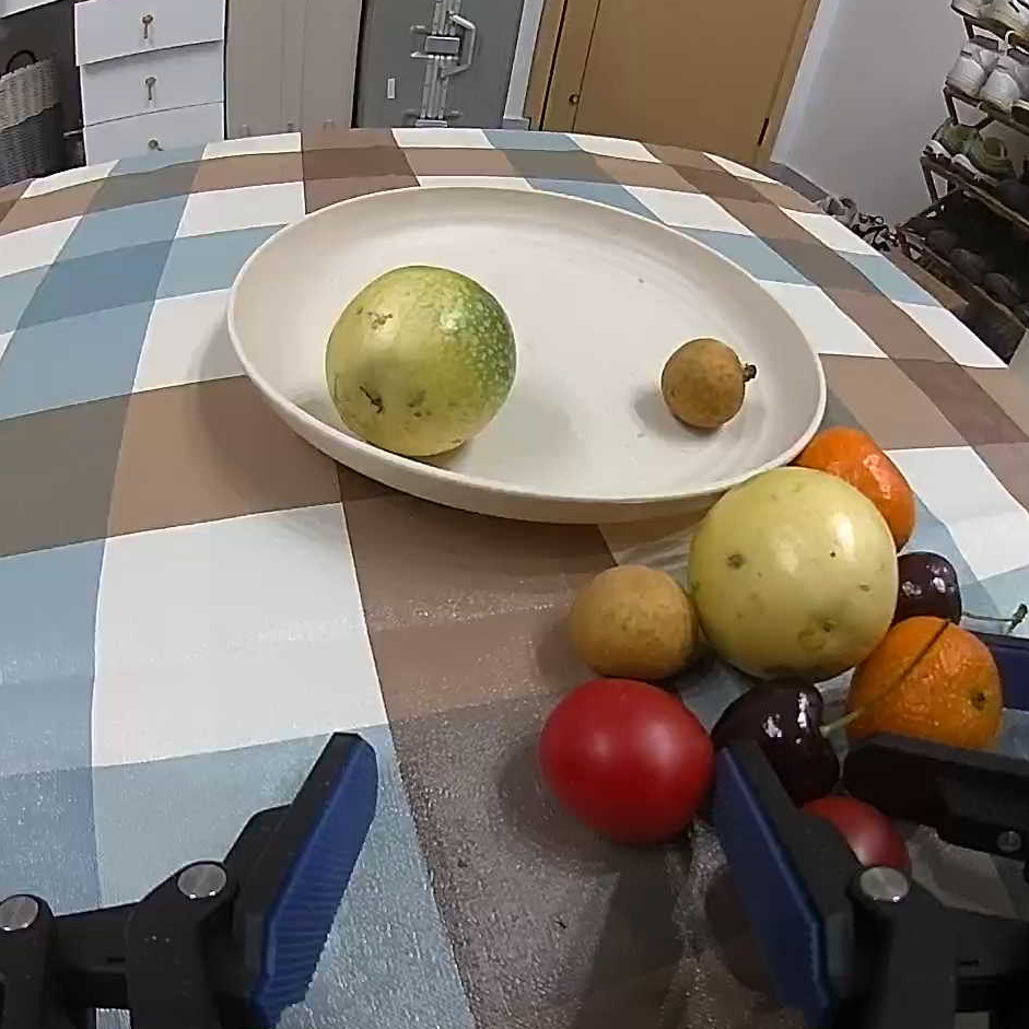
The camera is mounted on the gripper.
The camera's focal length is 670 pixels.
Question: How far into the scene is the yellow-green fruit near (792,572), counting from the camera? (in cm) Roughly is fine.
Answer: About 13 cm.

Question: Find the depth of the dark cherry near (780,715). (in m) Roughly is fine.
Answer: About 0.13 m.

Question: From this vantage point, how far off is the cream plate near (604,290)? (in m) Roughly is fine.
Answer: About 0.26 m.

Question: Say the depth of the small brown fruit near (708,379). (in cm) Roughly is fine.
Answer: About 20 cm.

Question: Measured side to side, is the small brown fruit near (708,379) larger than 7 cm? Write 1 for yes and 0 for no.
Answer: 0

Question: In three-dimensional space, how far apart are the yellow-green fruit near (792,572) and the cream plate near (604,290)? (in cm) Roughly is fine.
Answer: About 18 cm.

